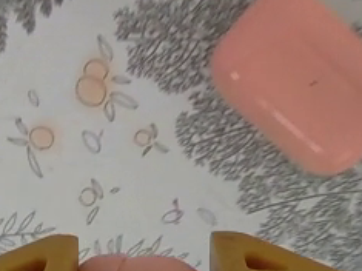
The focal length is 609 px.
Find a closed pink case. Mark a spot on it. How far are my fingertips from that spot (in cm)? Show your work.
Where the fingertips would meet: at (145, 267), depth: about 9.4 cm
Closed pink case: at (308, 76), depth: about 19.1 cm
Forward = object depth - fingertip depth = 19.1 - 9.4 = 9.7 cm
Right of the fingertips: about 5.2 cm
Down from the fingertips: about -2.5 cm
Distance = sqrt(forward^2 + right^2 + down^2) = sqrt(9.7^2 + 5.2^2 + (-2.5)^2) = 11.3 cm
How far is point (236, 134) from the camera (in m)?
0.21
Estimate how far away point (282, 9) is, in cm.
19.4
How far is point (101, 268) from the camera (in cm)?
8.6
